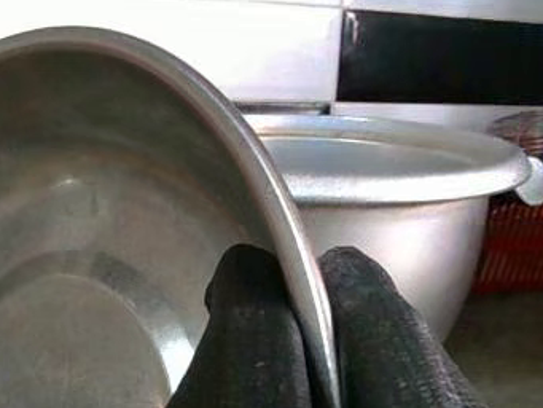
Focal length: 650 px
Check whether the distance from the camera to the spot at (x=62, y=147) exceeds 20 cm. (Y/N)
N.
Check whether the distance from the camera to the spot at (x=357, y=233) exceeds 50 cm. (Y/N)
N.
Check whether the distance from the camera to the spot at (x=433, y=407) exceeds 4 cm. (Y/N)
Y.
